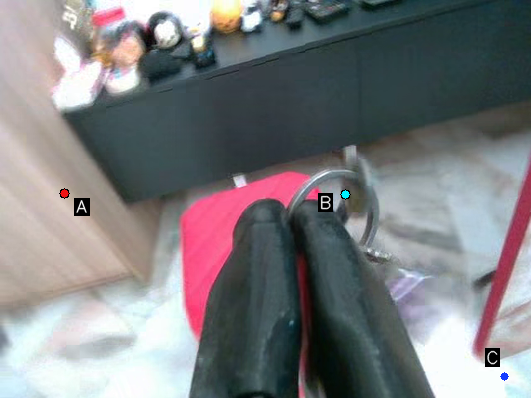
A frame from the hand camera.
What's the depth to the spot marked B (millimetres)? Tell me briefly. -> The spot marked B sits about 105mm away.
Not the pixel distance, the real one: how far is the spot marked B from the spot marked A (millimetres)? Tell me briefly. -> They're about 878mm apart.
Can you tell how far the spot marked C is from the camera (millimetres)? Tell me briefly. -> I'd estimate 707mm.
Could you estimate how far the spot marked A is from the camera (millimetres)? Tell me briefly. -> 815mm from the camera.
